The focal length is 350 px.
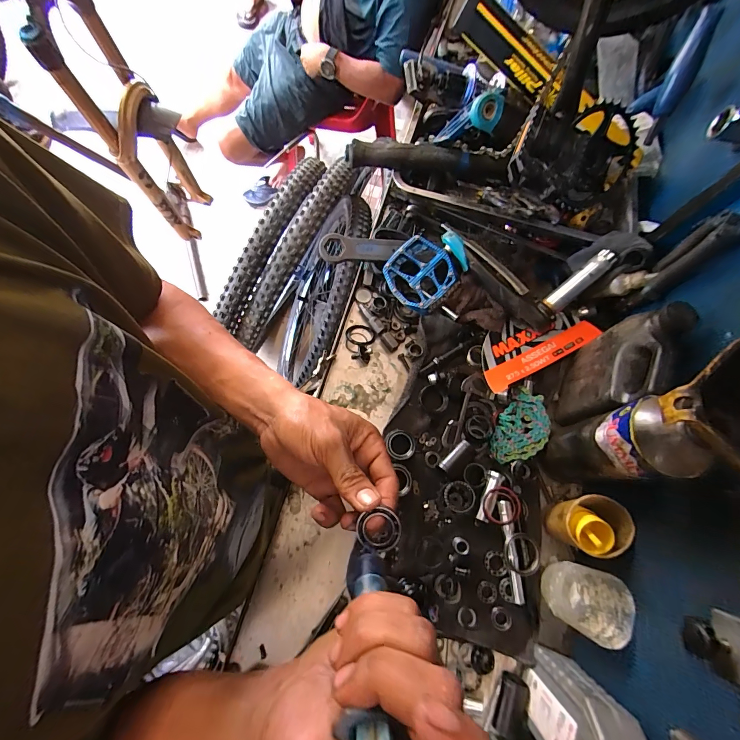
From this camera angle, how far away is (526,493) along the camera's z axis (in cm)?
52.0

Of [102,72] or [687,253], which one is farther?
[102,72]

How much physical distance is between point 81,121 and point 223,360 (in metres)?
0.823

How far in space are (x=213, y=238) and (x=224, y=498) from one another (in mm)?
2133

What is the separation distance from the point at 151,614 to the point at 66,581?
9.4 centimetres

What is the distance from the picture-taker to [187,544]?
0.921ft

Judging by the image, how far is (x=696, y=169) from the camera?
55.1cm

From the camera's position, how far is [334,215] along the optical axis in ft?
3.530

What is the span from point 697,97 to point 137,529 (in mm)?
874

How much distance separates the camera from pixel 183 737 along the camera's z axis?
21.6 centimetres

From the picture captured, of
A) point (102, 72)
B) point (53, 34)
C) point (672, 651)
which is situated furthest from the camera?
point (102, 72)

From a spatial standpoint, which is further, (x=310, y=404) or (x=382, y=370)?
(x=382, y=370)

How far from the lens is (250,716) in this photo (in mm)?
190

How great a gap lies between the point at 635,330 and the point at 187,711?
55.2 cm

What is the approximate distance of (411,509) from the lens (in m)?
0.509

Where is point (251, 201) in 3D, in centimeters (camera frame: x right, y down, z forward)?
(-56.5, -79.4, 166.0)

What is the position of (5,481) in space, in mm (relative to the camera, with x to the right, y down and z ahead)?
(-167, 51, 158)

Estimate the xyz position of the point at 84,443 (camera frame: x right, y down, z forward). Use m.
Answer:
(-0.166, 0.043, 0.202)

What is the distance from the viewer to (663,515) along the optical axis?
43.4 centimetres

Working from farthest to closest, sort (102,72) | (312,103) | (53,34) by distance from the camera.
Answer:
(312,103), (102,72), (53,34)

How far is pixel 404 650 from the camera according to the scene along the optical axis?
158 millimetres

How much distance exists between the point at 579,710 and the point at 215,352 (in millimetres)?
503

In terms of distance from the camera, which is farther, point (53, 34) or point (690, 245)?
point (53, 34)
